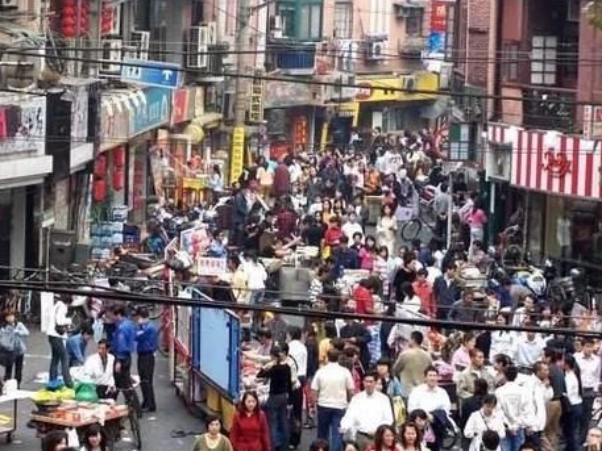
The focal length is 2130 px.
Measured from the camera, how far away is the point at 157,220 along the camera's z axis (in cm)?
4240

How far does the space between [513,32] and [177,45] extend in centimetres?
1356

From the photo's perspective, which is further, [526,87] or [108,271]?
[526,87]

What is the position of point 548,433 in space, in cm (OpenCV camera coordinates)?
(272, 229, 2356)

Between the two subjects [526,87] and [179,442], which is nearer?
[179,442]

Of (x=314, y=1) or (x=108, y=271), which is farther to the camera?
(x=314, y=1)

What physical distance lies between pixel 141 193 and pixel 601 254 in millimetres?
14270

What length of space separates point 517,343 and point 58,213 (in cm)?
1343

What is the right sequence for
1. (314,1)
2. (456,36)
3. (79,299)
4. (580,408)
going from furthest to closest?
(314,1)
(456,36)
(79,299)
(580,408)

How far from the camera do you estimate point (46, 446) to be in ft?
61.0

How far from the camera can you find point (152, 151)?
4993 centimetres

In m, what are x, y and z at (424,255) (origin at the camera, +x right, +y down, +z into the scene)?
(2.25, 0.55, 38.80)

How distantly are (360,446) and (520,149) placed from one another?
19.8 meters

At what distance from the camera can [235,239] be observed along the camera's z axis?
4114cm

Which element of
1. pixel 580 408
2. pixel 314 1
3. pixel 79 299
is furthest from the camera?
pixel 314 1

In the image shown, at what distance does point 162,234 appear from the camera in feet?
132

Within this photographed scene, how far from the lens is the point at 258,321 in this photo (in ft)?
94.6

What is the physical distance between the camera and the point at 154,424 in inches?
1010

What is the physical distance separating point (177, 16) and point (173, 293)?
2587cm

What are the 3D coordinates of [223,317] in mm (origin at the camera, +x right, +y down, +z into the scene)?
(-889, 1055, 24421)

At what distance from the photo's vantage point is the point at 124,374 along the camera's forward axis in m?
24.9

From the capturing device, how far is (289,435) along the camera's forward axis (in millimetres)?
24039

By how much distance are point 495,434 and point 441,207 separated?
2660cm
